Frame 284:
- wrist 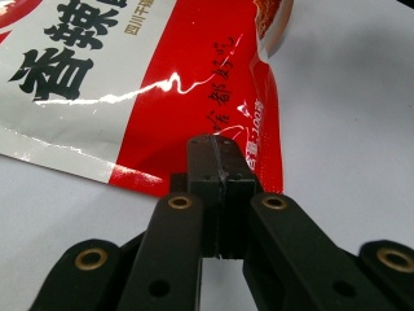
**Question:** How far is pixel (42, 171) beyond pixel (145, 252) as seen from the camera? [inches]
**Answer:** Approx. 1.7 inches

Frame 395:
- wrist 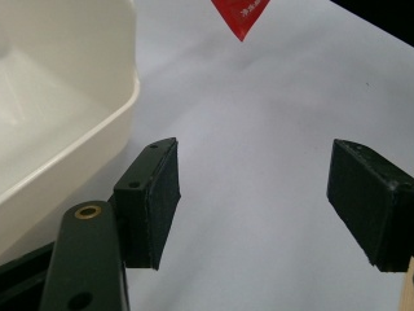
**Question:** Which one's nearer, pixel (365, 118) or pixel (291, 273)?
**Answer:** Pixel (291, 273)

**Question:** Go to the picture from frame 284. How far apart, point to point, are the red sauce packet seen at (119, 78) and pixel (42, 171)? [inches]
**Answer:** Approx. 1.8 inches

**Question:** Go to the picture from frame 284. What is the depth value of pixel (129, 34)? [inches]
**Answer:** Approx. 4.7 inches

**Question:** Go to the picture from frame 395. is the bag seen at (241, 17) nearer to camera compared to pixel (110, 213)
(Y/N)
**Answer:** N

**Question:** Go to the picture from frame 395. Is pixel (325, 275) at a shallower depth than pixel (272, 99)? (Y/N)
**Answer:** Y

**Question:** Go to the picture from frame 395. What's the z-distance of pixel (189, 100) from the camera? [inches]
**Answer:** Approx. 9.2 inches

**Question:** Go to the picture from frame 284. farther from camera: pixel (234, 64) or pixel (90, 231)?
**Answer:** Pixel (234, 64)

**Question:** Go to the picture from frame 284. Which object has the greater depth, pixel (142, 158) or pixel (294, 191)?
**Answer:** Pixel (294, 191)

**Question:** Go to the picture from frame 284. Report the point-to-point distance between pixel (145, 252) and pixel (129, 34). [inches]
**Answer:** Approx. 3.9 inches

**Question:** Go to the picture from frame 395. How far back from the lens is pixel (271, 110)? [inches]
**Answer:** Approx. 9.7 inches

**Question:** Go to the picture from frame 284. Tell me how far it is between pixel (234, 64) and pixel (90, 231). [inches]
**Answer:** Approx. 3.5 inches

